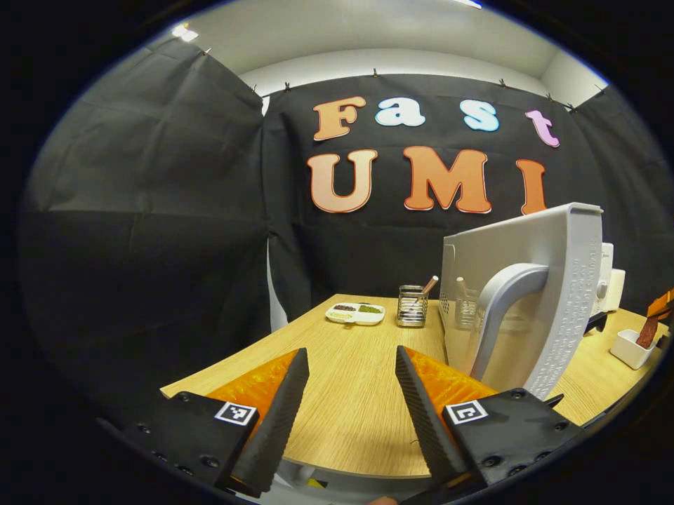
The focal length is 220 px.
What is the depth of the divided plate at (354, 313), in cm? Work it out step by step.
Real size ≈ 17.1 cm
Edges: (325, 312), (385, 315)
Size in pixels = √((385 - 325)² + (315 - 312)²) = 60 px
Depth = focal length · real size / size in pixels = 220 · 17.1 / 60 = 62.7 cm
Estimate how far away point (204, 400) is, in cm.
6.3
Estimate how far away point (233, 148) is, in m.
0.780
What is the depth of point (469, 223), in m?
0.815
